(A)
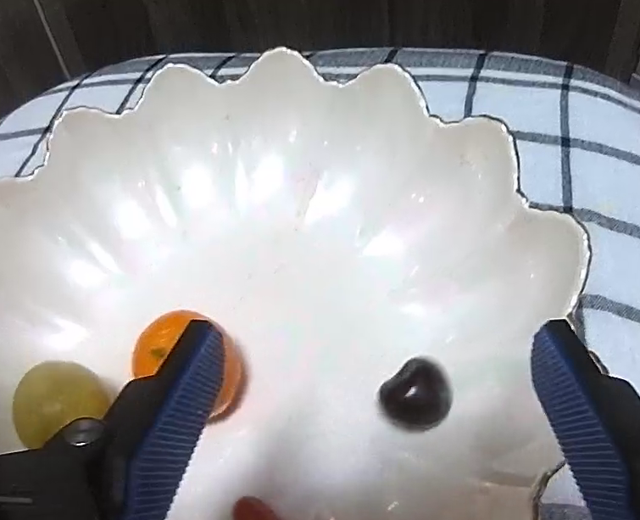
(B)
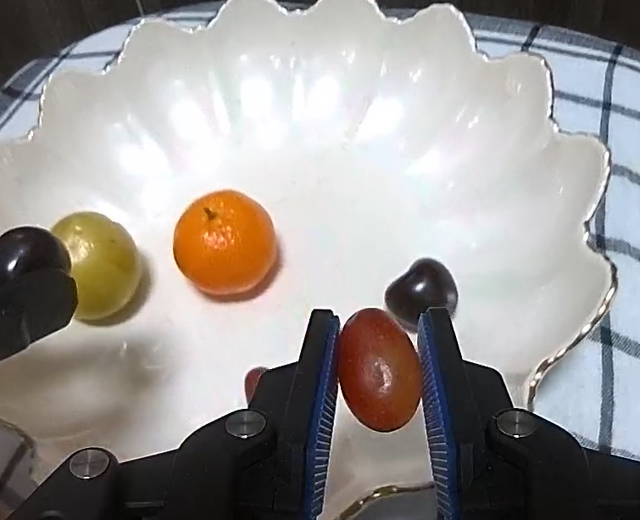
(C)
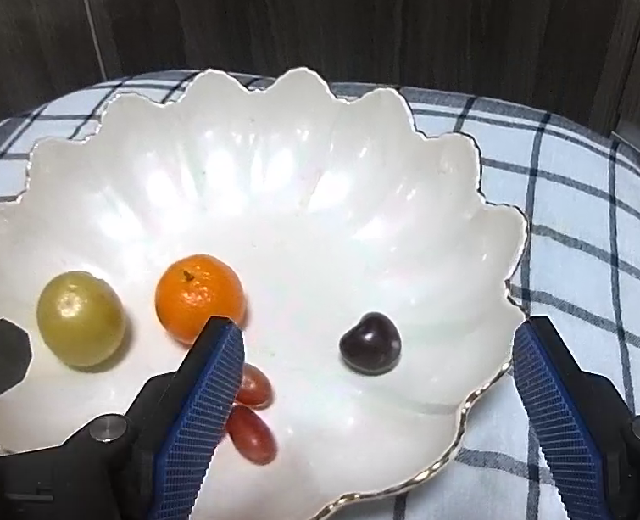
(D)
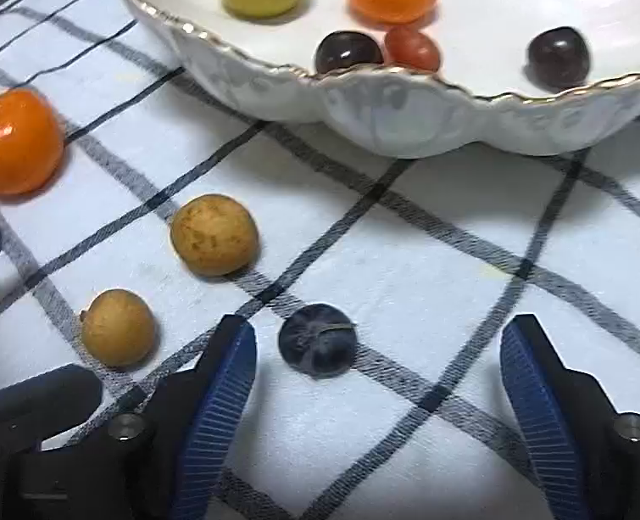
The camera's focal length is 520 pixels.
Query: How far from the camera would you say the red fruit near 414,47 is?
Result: 195 millimeters
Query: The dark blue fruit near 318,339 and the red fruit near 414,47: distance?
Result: 125 millimeters
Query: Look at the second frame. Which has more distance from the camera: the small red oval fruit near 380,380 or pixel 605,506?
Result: the small red oval fruit near 380,380
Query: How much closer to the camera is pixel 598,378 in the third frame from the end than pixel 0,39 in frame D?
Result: 71 millimeters
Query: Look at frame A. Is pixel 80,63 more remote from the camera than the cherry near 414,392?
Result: yes
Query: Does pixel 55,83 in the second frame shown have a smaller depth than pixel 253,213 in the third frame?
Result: yes
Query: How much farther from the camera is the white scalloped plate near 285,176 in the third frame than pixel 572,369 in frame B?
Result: 137 millimeters
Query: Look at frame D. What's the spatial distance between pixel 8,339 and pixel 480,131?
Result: 167 millimeters
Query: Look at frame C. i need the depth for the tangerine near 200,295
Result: 248 millimeters
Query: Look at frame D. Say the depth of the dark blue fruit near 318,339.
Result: 141 millimeters
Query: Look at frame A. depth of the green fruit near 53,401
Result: 186 millimeters
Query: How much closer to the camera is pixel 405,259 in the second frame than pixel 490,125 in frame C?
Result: 142 millimeters
